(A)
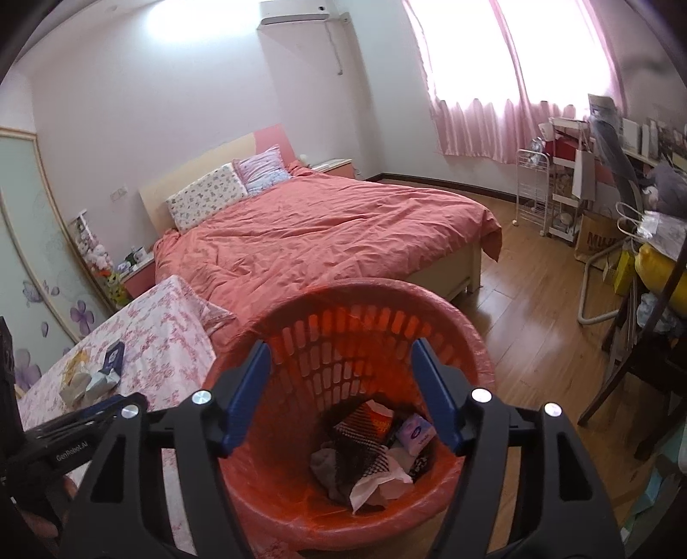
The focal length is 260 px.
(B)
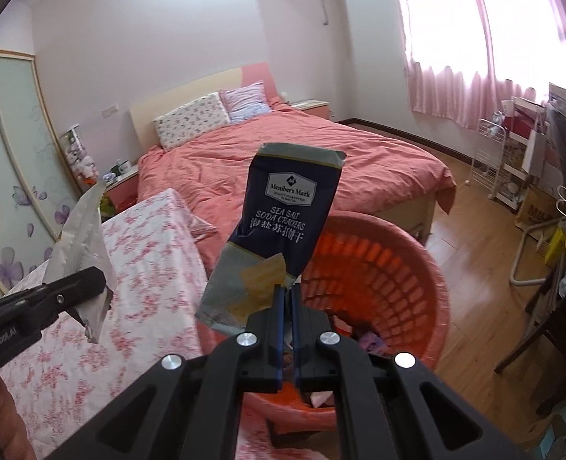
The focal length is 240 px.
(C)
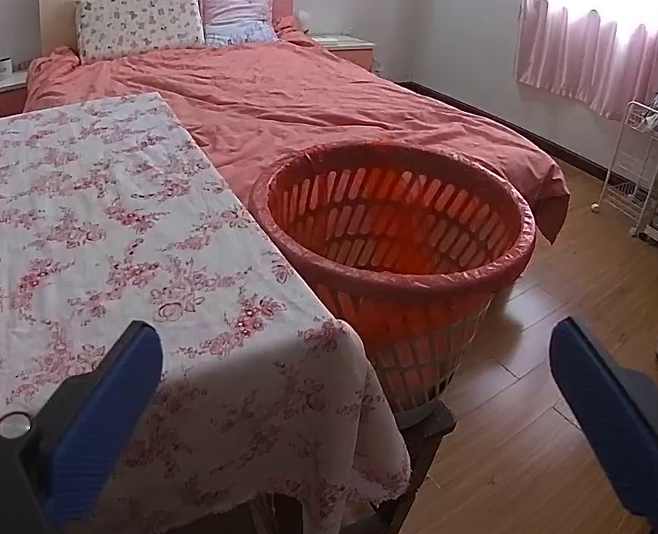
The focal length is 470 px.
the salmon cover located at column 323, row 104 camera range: 61 inches
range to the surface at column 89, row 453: 3 inches
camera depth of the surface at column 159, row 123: 22 inches
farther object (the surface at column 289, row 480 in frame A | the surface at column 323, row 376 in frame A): the surface at column 323, row 376 in frame A
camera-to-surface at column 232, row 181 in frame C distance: 38 inches
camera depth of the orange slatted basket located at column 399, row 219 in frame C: 24 inches
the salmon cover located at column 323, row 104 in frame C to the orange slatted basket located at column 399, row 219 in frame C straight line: 42 inches
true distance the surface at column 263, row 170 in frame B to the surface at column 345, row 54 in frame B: 131 inches
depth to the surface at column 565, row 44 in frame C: 86 inches
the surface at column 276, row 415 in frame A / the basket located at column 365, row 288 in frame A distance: 8 inches
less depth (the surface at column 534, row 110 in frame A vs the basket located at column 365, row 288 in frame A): the basket located at column 365, row 288 in frame A
